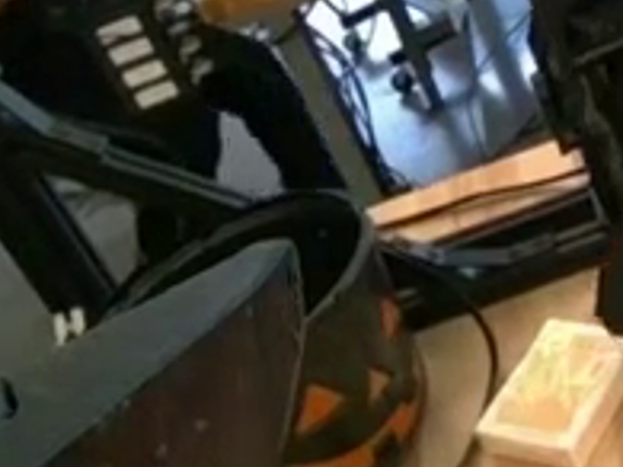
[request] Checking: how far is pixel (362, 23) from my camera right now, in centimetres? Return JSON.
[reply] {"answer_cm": 337.9}
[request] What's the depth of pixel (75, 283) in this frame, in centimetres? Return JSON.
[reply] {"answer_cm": 72.4}
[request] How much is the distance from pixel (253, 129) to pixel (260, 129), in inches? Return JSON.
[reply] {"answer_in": 0.5}
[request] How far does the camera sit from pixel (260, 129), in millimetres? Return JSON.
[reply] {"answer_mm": 1987}
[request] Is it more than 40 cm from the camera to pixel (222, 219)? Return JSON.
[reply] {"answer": true}
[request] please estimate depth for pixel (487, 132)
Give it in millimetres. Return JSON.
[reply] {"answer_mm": 2678}
